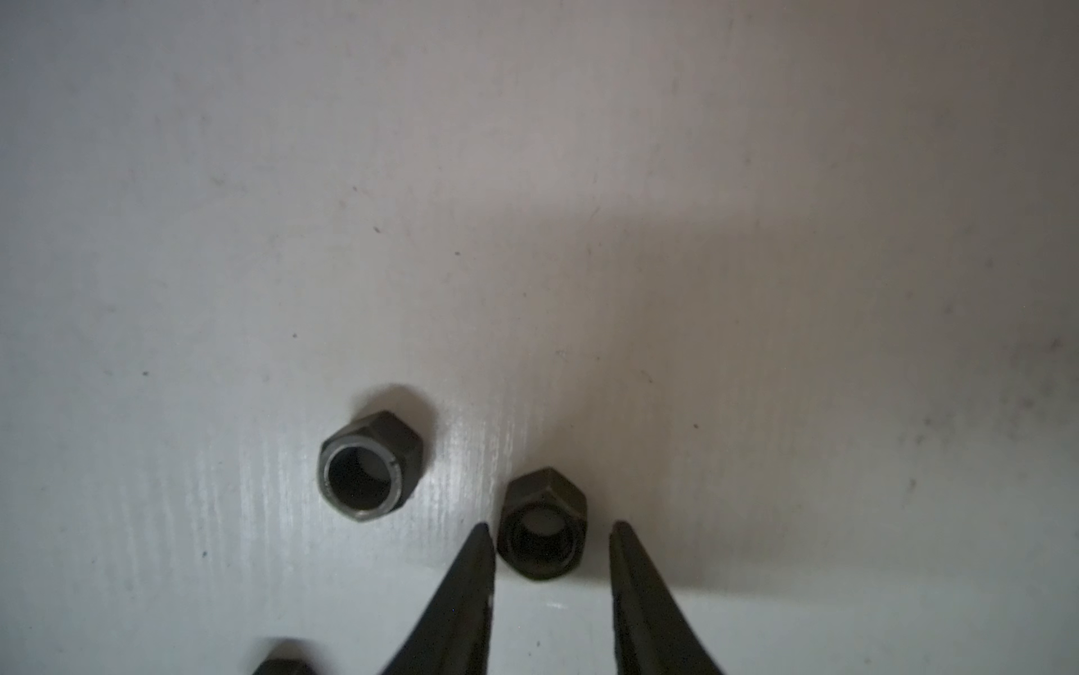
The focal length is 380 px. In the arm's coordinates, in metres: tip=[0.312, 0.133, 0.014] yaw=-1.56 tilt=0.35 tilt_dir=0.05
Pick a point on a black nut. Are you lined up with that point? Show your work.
Black nut: pixel (545, 507)
Where the gripper would land: (551, 546)
Error right in the picture ≈ -0.002 m
Error up in the picture ≈ 0.012 m
Picture right, in the arm's axes = (cos(yaw), sin(yaw)) = (cos(-1.56), sin(-1.56)) = (0.011, -1.000)
Picture up, in the arm's axes = (-sin(yaw), cos(yaw)) = (1.000, 0.011)
Move = error right × picture right + error up × picture up = -0.002 × (0.011, -1.000) + 0.012 × (1.000, 0.011) = (0.012, 0.002) m
Target = tip + move = (0.312, 0.133) + (0.012, 0.002) = (0.324, 0.135) m
Length of the move = √(0.012² + 0.002²) = 0.012 m
Lined up (within 0.02 m)? 0.012 < 0.02, so yes
